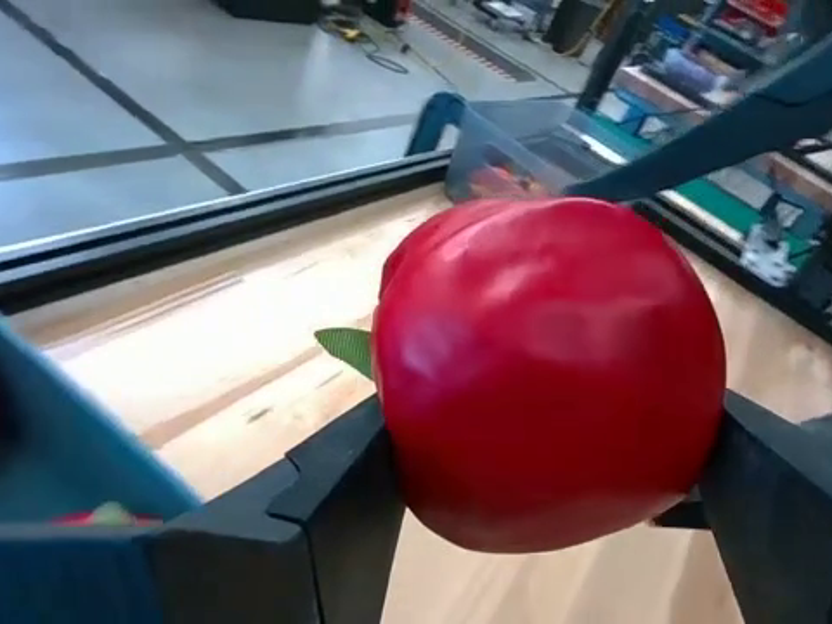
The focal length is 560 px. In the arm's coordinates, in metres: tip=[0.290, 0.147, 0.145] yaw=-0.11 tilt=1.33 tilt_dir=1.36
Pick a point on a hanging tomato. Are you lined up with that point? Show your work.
Hanging tomato: at (546, 375)
Going straight down, the gripper lands at: (551, 414)
Gap right in the image ~ -0.013 m
Gap up in the image ~ -0.020 m, after correcting for the viewing angle (in raw pixels, the point is above the landing spot)
Image right, in the arm's axes = (cos(yaw), sin(yaw)) = (cos(-0.11), sin(-0.11)) = (0.994, -0.110)
Image up, in the arm's axes = (-sin(yaw), cos(yaw)) = (0.110, 0.994)
Move = gap right * image right + gap up * image up = -0.013 * (0.994, -0.110) + (-0.020) * (0.110, 0.994) = (-0.015, -0.018) m
Goal = tip + move = (0.290, 0.147) + (-0.015, -0.018) = (0.275, 0.129) m
Distance to move = sqrt((-0.015)**2 + (-0.018)**2) = 0.023 m
Lined up (within 0.02 m)? 0.023 >= 0.02, so no
